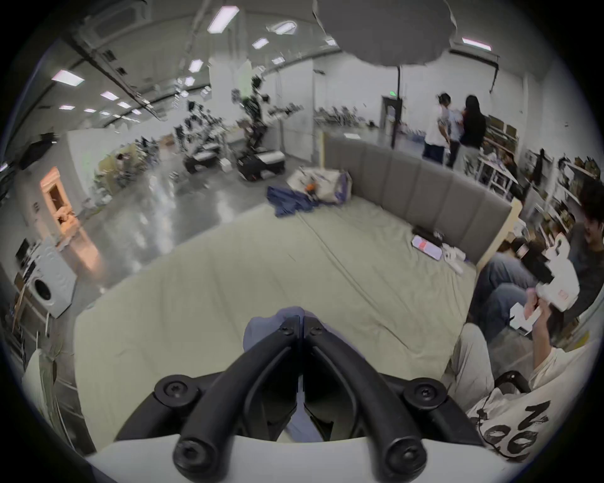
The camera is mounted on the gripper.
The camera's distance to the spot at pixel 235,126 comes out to 3135 mm.
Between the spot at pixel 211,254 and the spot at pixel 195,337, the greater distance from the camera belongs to the spot at pixel 211,254.
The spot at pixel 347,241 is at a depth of 775 mm.
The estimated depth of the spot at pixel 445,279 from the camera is 581 mm.
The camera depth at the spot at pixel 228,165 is 2986 mm.
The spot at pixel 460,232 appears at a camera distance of 625 mm.
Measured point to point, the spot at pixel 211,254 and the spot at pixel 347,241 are 618 mm apart.
